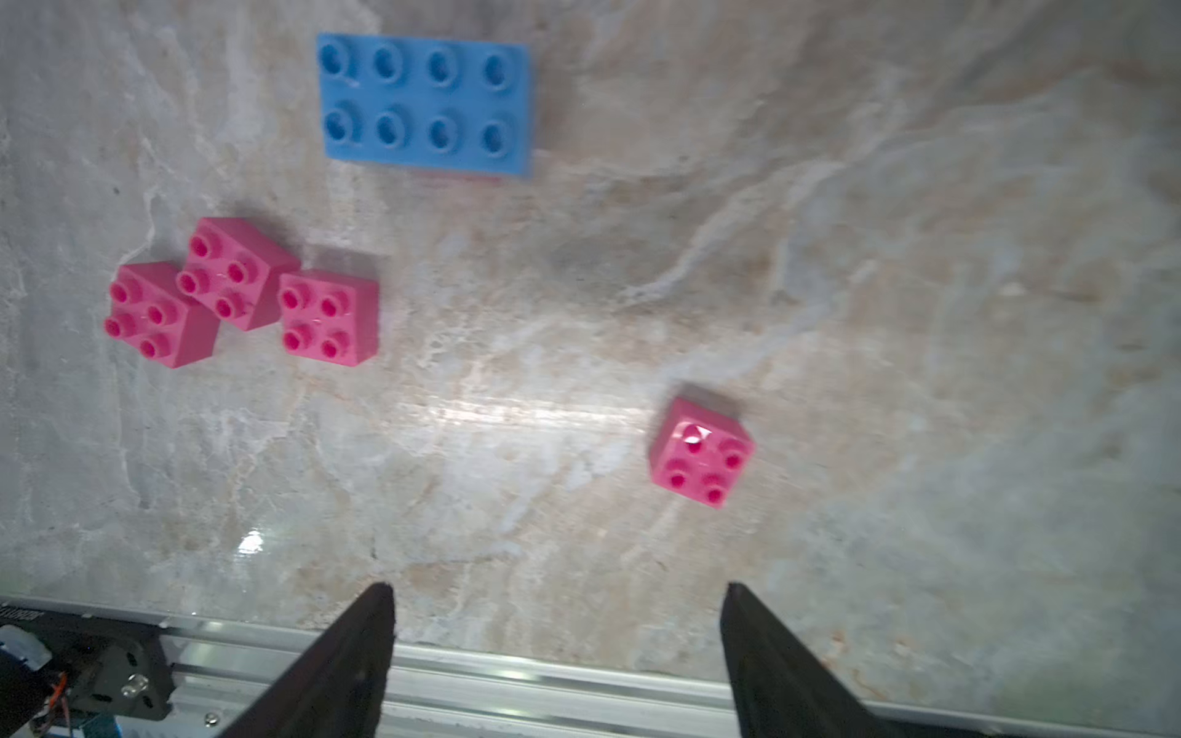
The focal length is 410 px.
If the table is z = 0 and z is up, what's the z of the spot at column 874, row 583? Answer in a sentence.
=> The spot at column 874, row 583 is 0.000 m above the table.
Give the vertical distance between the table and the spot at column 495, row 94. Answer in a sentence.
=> The spot at column 495, row 94 is 0.039 m above the table.
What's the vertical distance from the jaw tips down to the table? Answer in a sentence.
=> The fingertips are 0.100 m off the table.
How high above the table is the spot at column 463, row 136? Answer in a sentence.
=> Measured up from the table, the spot at column 463, row 136 is at 0.039 m.
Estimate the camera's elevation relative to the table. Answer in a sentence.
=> The camera is 0.175 m above the table.
